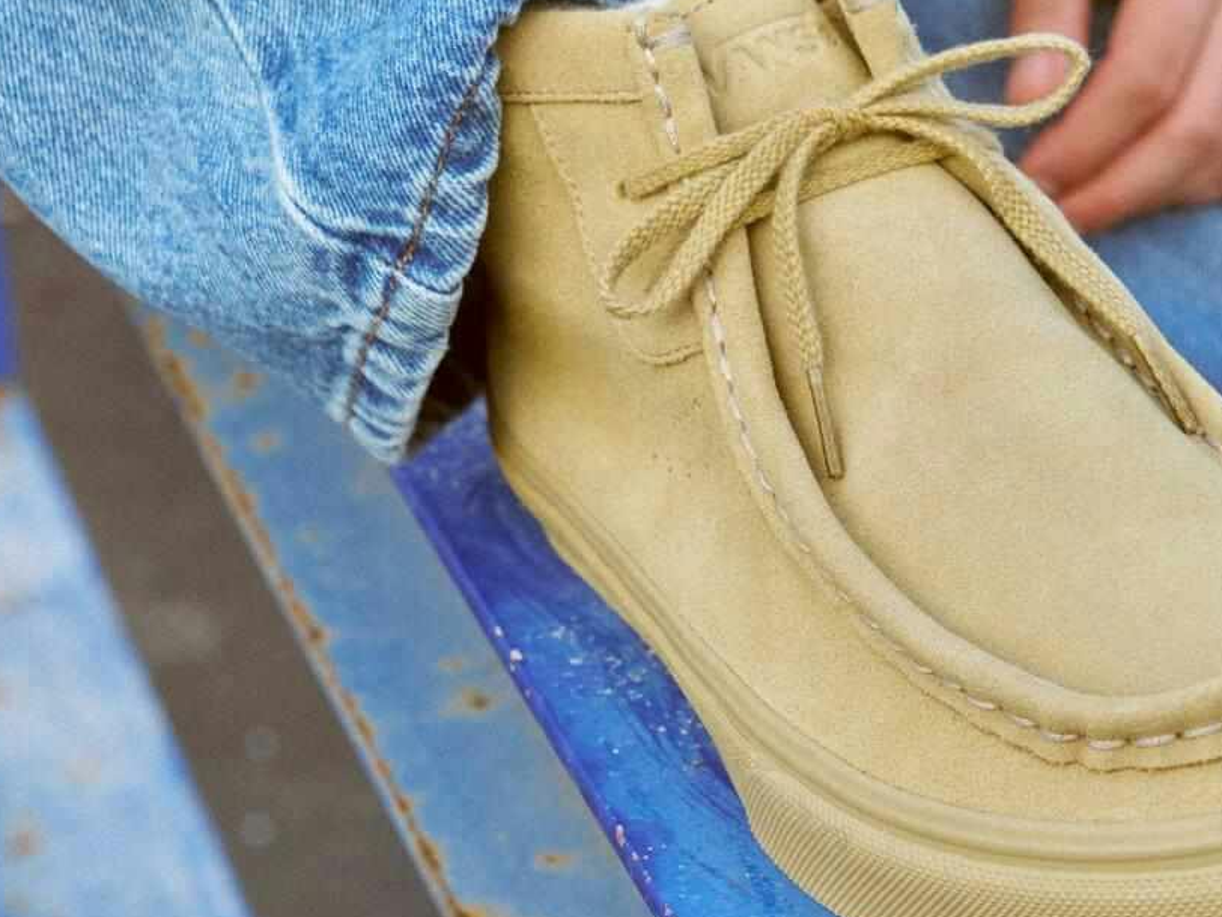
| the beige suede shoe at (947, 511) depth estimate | 34.4 in. |
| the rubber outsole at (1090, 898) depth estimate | 32.6 in. |
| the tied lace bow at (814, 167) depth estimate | 36.2 in. |
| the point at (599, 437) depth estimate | 37.0 in. |
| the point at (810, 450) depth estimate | 35.2 in. |
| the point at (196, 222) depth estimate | 36.8 in. |
